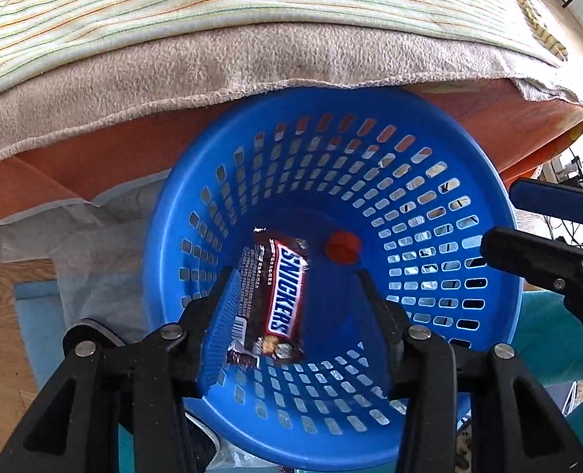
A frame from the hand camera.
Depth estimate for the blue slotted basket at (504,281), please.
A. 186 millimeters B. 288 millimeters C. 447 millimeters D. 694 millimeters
A
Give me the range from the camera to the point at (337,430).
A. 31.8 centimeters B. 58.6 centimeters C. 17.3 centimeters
C
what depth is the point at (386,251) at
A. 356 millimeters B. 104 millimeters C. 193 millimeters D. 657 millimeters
A
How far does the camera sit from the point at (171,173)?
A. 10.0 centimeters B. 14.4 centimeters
B
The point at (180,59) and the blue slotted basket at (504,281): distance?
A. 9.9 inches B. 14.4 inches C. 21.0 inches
A
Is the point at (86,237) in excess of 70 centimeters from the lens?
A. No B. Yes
A
